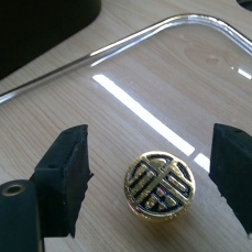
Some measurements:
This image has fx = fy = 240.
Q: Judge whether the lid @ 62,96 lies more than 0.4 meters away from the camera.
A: nope
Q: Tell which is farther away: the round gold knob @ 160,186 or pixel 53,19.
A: pixel 53,19
